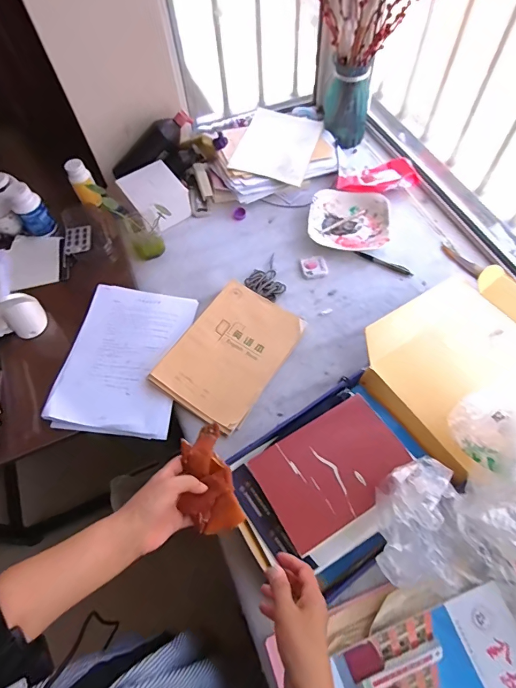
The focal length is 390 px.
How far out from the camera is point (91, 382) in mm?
703

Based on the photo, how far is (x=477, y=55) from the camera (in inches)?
31.06

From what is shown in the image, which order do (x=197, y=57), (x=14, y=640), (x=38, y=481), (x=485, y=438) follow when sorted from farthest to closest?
(x=38, y=481), (x=197, y=57), (x=485, y=438), (x=14, y=640)

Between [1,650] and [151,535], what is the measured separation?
15.0 cm

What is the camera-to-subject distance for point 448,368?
65.0 centimetres

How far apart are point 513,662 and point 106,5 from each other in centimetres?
126.7

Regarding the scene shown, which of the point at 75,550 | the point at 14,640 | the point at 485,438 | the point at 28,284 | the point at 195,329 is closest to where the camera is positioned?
the point at 14,640

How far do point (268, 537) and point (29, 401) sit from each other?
53.2cm

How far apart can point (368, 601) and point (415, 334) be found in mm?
414

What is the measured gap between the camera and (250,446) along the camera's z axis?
24.15 inches

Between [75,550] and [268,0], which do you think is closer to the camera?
[75,550]

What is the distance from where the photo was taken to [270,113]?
1.023 meters

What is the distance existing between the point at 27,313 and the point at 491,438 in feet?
2.706

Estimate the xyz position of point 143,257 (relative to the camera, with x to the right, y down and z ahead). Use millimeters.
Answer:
(-255, -194, 877)

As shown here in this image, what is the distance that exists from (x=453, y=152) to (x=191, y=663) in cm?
112.0

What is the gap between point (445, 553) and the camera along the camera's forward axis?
550 millimetres

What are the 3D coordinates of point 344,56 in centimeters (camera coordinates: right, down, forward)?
(19.2, -63.7, 87.3)

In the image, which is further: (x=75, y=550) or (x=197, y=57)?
(x=197, y=57)

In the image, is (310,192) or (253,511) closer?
(253,511)

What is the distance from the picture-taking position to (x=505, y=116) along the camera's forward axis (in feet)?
2.601

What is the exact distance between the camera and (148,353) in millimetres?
729

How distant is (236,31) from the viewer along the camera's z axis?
3.147 feet

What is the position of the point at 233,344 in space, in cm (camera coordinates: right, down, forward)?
(-4.7, 0.1, 74.5)
